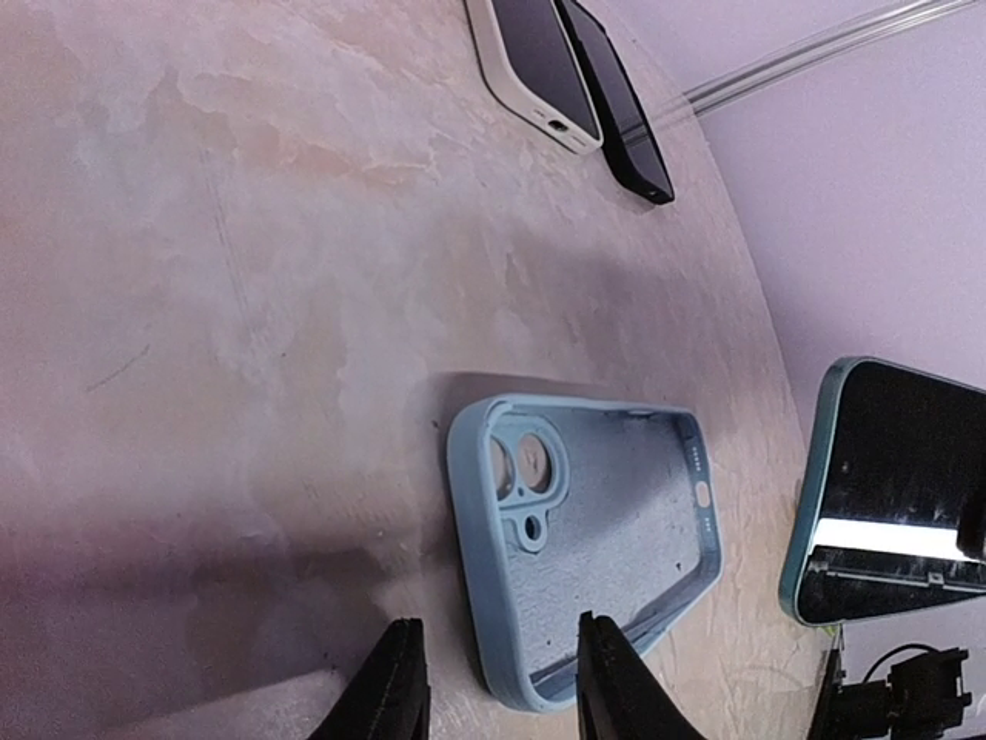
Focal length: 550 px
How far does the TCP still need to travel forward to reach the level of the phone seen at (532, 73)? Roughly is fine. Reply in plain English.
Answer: I'd say 17 centimetres.
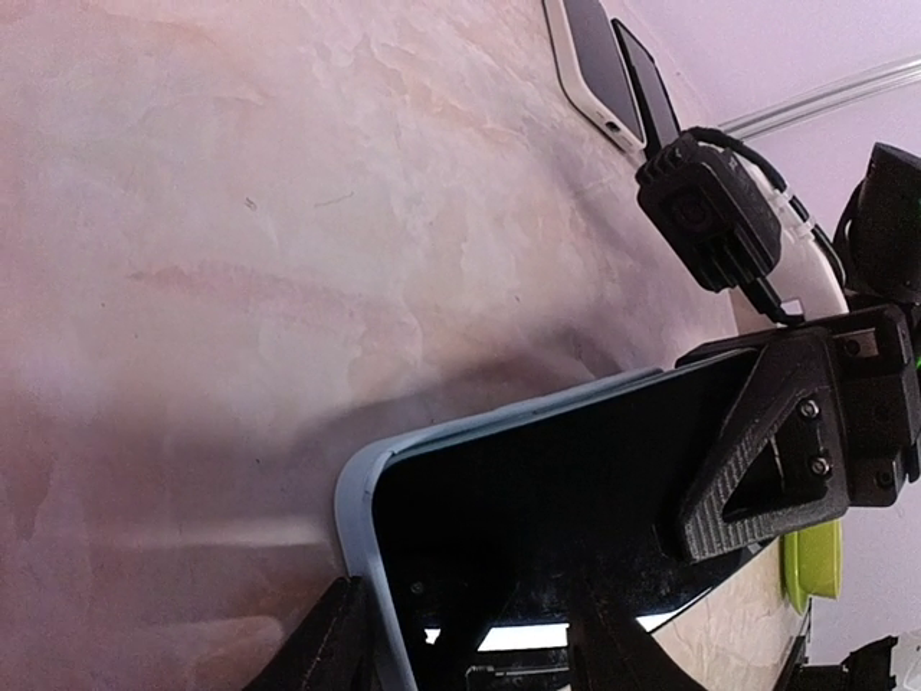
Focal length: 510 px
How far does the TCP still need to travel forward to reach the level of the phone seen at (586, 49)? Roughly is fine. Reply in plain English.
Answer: I'd say 23 centimetres.
